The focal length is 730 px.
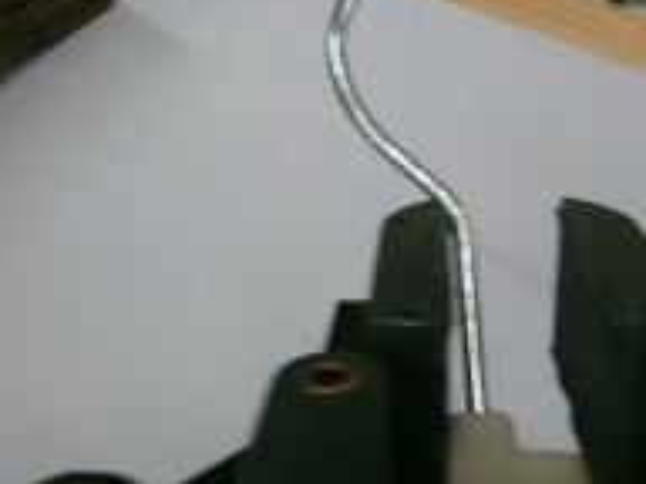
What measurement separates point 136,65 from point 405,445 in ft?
0.754

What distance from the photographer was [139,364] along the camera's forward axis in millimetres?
201

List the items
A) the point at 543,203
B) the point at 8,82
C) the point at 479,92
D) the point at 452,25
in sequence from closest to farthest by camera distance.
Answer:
the point at 543,203, the point at 479,92, the point at 452,25, the point at 8,82

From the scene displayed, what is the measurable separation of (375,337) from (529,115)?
0.514 ft

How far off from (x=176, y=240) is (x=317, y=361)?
0.508 ft

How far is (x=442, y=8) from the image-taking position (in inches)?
9.96

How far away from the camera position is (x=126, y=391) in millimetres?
197

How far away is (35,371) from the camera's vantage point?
20.8 centimetres

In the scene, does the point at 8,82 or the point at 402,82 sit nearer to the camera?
the point at 402,82

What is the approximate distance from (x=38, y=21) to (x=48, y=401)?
0.494 feet

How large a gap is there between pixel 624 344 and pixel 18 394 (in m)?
0.174

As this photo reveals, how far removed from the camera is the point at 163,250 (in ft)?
0.727

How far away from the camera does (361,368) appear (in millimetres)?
72

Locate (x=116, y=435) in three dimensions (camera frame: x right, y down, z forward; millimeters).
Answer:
(-49, 47, 191)

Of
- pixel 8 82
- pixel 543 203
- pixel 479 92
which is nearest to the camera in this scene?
pixel 543 203

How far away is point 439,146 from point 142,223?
91 millimetres

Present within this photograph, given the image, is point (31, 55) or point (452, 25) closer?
point (452, 25)

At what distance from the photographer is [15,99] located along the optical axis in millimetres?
281

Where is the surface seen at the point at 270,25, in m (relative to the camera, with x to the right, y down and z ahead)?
(-0.018, -0.080, 0.271)

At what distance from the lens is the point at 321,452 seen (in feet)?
0.203

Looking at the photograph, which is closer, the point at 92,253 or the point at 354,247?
the point at 354,247

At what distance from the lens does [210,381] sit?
0.630 ft

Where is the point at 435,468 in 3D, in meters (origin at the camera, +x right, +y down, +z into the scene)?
(0.012, 0.024, 0.076)
